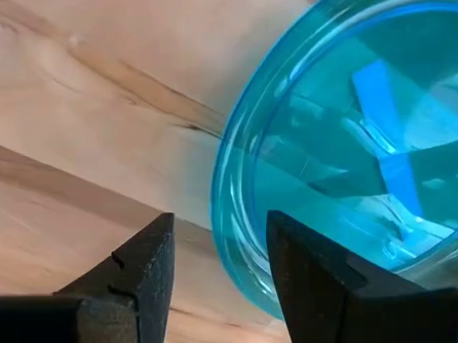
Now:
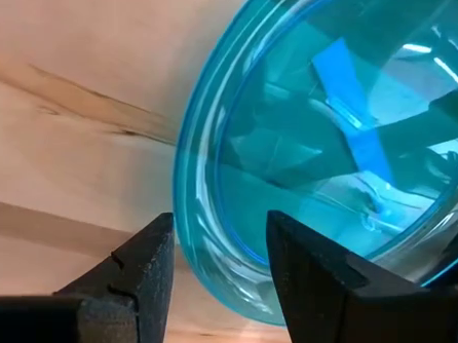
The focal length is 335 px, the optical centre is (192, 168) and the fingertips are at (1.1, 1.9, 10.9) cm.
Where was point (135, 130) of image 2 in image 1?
[199, 126]
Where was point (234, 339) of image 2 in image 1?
[255, 332]
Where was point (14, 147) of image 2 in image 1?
[95, 129]
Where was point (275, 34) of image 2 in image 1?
[323, 47]
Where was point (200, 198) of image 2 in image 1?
[232, 193]
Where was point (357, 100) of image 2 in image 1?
[392, 125]
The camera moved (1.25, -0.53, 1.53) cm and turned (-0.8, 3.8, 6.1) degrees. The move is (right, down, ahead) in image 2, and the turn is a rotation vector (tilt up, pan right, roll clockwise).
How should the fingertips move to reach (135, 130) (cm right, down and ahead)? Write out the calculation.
Same point in image 1: (199, 126)
Lens distortion: small
With the camera's turn undone = (199, 126) rotated by (0.8, -3.8, -6.1) degrees = (172, 122)
Parallax in x = 172 - 135 = 37 px
Pixels from centre = 172 - 192 = -20 px
Depth = (focal length × move right - pixels from centre × move ahead) / parallax = (335 × 1.25 - (-20) × 1.53) / 37 = (418.75 - (-30.6)) / 37 = 449.35 / 37 = 12.1 cm
Right of the camera = (x - centre x) × depth / focal length = (135 - 192) × 12.1 / 335 = -2.1 cm
Down from the camera = (y - centre y) × depth / focal length = (130 - 168) × 12.1 / 335 = -1.4 cm
From the fingertips = (right, down, depth) - fingertips = (-2.1, -1.4, 12.1) - (1.1, 1.9, 10.9) = (-3.2, -3.3, 1.2) cm
Between the fingers? no
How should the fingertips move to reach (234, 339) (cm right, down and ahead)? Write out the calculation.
Same point in image 1: (255, 332)
Lens distortion: small
With the camera's turn undone = (255, 332) rotated by (0.8, -3.8, -6.1) degrees = (248, 318)
Parallax in y = 318 - 339 = -21 px
Pixels from centre = 318 - 168 = 150 px
Depth = (focal length × move down - pixels from centre × move ahead) / parallax = (335 × (-0.53) - 150 × 1.53) / (-21) = (-177.55 - 229.5) / (-21) = -407.05 / (-21) = 19.4 cm
Right of the camera = (x - centre x) × depth / focal length = (234 - 192) × 19.4 / 335 = 2.4 cm
Down from the camera = (y - centre y) × depth / focal length = (339 - 168) × 19.4 / 335 = 9.9 cm
From the fingertips = (right, down, depth) - fingertips = (2.4, 9.9, 19.4) - (1.1, 1.9, 10.9) = (1.3, 8.0, 8.5) cm
Between the fingers? no
